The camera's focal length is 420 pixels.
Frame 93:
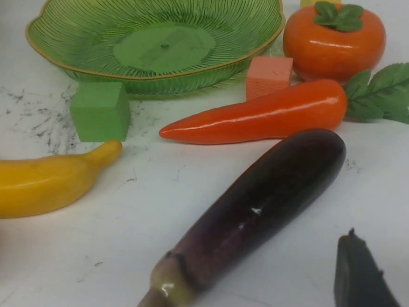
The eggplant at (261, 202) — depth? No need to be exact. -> It's roughly 24 centimetres from the lens.
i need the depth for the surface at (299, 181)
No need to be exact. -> That's 25 centimetres.
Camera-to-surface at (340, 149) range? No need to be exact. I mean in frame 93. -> 27 centimetres from the camera.
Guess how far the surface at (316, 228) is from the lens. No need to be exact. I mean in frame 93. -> Close to 27 centimetres.
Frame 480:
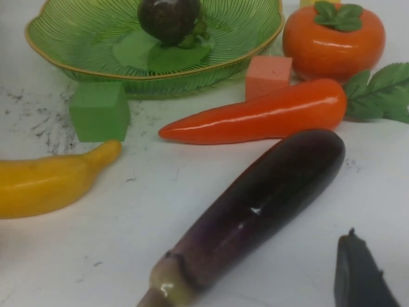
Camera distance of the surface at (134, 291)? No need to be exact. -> About 24 centimetres.
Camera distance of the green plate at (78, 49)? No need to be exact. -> Depth: 44 centimetres.
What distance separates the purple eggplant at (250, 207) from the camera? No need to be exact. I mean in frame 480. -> Roughly 24 centimetres from the viewpoint.
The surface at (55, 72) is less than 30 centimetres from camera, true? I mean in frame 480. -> No.
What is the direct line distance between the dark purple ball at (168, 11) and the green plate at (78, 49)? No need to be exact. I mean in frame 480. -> 10 centimetres or so.
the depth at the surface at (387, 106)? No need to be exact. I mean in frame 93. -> Roughly 32 centimetres.
